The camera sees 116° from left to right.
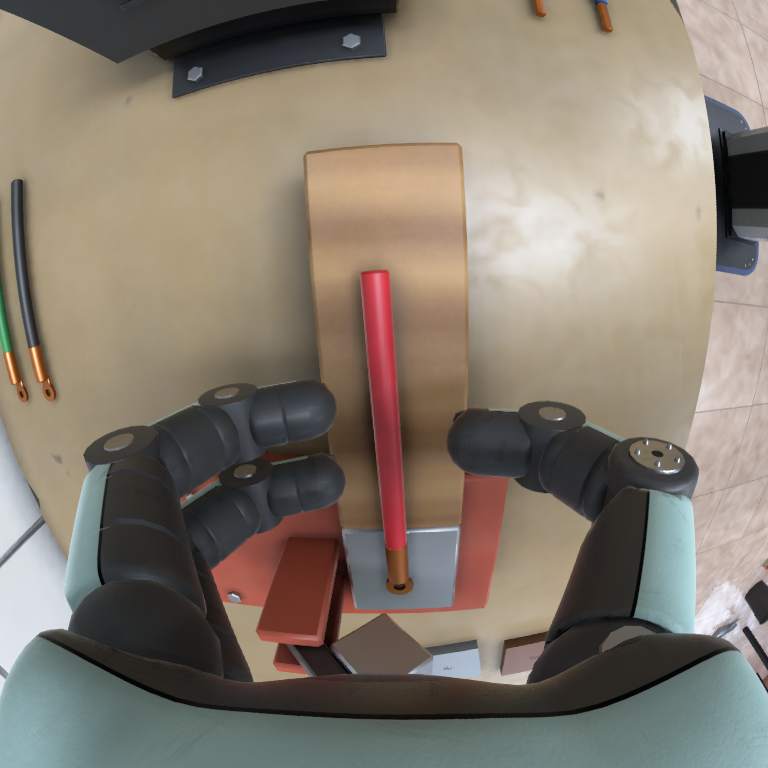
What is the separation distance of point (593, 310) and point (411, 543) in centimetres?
18.4

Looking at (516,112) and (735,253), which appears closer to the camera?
(516,112)

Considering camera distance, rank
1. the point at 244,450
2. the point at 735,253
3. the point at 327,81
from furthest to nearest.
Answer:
the point at 735,253, the point at 327,81, the point at 244,450

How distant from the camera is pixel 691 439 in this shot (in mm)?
1125

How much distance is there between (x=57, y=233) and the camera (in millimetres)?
201

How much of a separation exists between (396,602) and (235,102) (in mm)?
343

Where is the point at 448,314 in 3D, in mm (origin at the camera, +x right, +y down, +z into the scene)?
(29, -31, 166)

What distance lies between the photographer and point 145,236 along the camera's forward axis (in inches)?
8.08

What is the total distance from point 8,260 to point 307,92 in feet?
0.977

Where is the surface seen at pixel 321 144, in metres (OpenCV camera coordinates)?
(-0.036, -0.138, 0.187)

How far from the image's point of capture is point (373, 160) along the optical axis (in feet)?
0.471

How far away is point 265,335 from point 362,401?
0.087 metres

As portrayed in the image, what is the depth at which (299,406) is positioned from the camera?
119mm

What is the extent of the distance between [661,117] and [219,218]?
0.303 metres

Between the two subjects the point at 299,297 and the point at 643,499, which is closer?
the point at 643,499

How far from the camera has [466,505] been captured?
0.714 ft

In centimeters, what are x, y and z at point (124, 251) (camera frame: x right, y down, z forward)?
(-17.9, -9.1, 20.8)

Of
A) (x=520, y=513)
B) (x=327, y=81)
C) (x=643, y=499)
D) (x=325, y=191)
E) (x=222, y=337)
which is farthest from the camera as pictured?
(x=520, y=513)

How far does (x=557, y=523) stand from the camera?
0.271 metres

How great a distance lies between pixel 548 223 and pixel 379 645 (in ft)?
0.819

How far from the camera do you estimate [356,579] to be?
0.224m

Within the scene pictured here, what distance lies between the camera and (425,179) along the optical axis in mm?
146

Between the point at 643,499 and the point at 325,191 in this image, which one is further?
the point at 325,191
